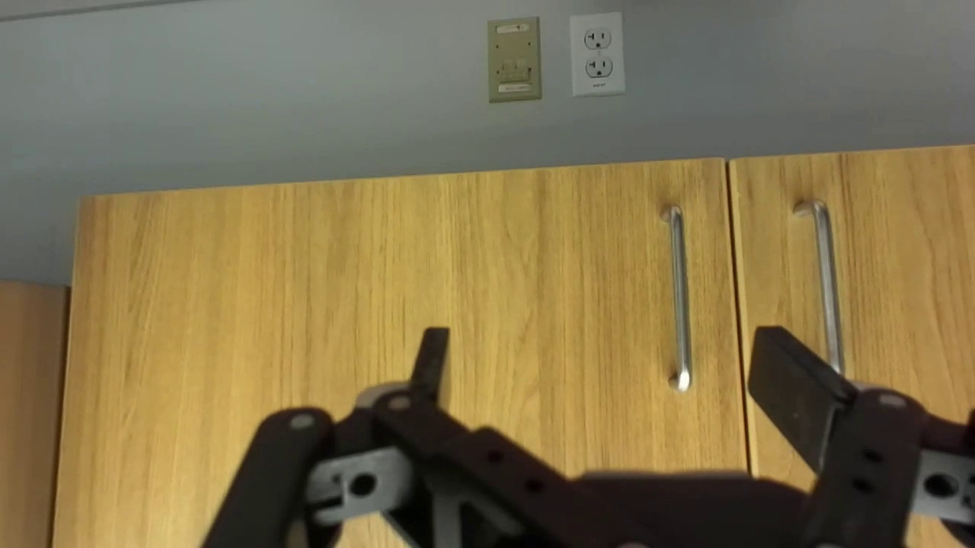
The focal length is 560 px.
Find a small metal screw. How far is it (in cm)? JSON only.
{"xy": [302, 421], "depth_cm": 10.7}
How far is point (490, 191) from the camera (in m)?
0.511
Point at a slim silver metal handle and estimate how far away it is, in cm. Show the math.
Location: (672, 215)
Edge pixels: (672, 205), (682, 391)
Apparent size = sqrt((682 - 672)^2 + (391 - 205)^2) = 186 px
Actual size: about 15.3 cm
Distance from the camera = focal length * actual size / apparent size = 560 * 15.3 / 186 = 46.1 cm
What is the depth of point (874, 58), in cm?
70.2
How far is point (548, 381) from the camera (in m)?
0.480
